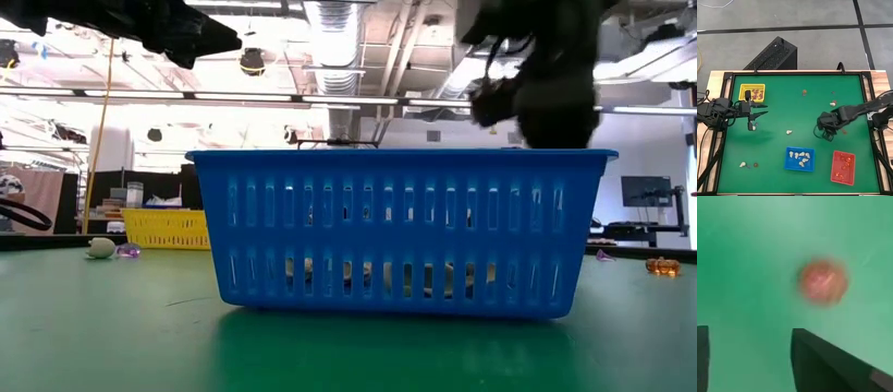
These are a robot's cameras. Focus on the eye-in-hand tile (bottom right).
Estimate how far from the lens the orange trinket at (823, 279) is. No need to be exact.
7 in
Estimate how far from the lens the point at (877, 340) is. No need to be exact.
8 in
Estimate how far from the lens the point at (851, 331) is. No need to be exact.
7 in
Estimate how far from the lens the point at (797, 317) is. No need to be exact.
7 in
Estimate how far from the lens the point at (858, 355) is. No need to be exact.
8 in
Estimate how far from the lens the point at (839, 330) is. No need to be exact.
7 in
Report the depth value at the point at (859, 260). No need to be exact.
7 in
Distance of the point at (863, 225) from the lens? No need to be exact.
7 in
